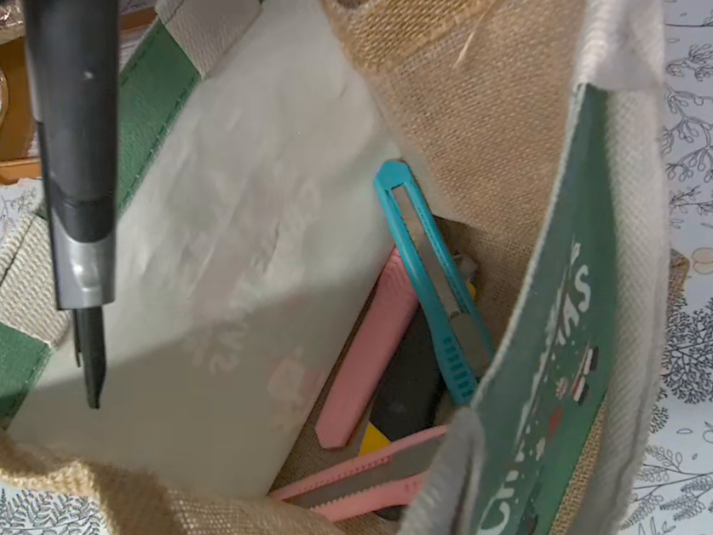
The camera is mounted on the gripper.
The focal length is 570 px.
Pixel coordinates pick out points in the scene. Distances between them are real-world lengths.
The segment joining the point at column 100, row 111 and the point at column 207, row 423 has a length of 0.210 m.
The segment joining the point at column 155, row 521 and the point at column 204, row 390 has a length of 0.144 m.
The segment joining the point at column 185, row 94 and the point at column 709, row 487 has a length of 0.308 m.
In this image, the depth of the point at column 564, row 362 is roughly 0.160 m.
Seen from the camera, the point at column 185, row 94 lies at a depth of 0.235 m.
